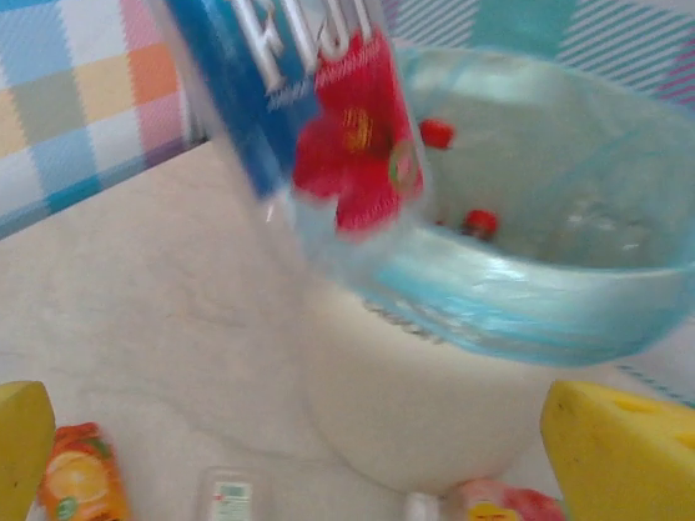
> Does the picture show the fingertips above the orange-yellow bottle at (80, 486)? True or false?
true
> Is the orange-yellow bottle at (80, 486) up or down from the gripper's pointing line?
down
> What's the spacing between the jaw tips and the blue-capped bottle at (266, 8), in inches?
approx. 3.4 inches
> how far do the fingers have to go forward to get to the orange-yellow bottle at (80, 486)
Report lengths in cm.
approx. 16.5 centimeters
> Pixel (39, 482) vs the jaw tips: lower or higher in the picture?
lower
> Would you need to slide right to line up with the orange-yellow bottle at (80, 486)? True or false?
false
